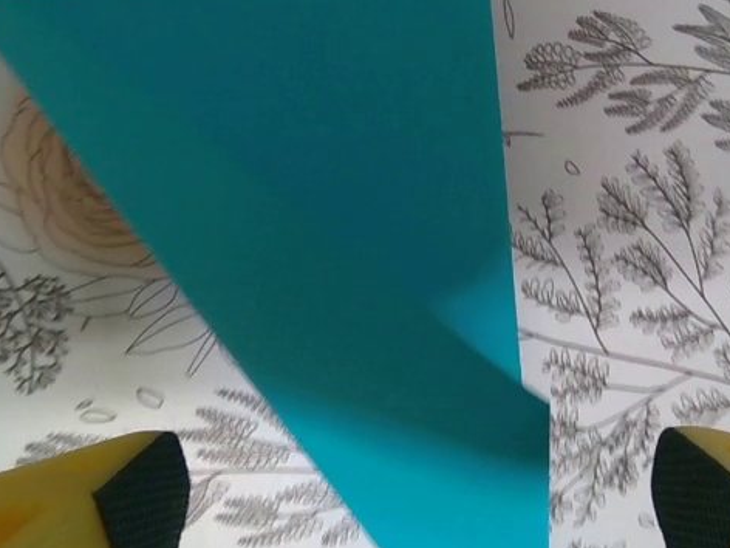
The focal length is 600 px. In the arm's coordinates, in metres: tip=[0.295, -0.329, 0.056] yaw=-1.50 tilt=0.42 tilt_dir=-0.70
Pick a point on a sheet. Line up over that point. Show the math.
Sheet: at (696, 42)
Spot straight below the gripper: (363, 366)
Error right in the image ≈ 0.081 m
Error up in the image ≈ 0.069 m
Image right, in the arm's axes = (cos(yaw), sin(yaw)) = (cos(-1.50), sin(-1.50)) = (0.071, -0.997)
Image up, in the arm's axes = (-sin(yaw), cos(yaw)) = (0.997, 0.071)
Move = error right × image right + error up × image up = 0.081 × (0.071, -0.997) + 0.069 × (0.997, 0.071) = (0.075, -0.076) m
Goal = tip + move = (0.295, -0.329) + (0.075, -0.076) = (0.370, -0.405) m
Distance to move = √(0.075² + (-0.076)²) = 0.107 m
Lined up already (within 0.02 m)? 0.107 ≥ 0.02, so no
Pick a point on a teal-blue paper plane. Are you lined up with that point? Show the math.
Teal-blue paper plane: at (294, 138)
Spot straight below the gripper: (363, 366)
Error right in the image ≈ -0.014 m
Error up in the image ≈ 0.049 m
Image right, in the arm's axes = (cos(yaw), sin(yaw)) = (cos(-1.50), sin(-1.50)) = (0.071, -0.997)
Image up, in the arm's axes = (-sin(yaw), cos(yaw)) = (0.997, 0.071)
Move = error right × image right + error up × image up = -0.014 × (0.071, -0.997) + 0.049 × (0.997, 0.071) = (0.048, 0.017) m
Goal = tip + move = (0.295, -0.329) + (0.048, 0.017) = (0.343, -0.312) m
Distance to move = √(0.048² + 0.017²) = 0.051 m
Lined up (within 0.02 m)? 0.051 ≥ 0.02, so no
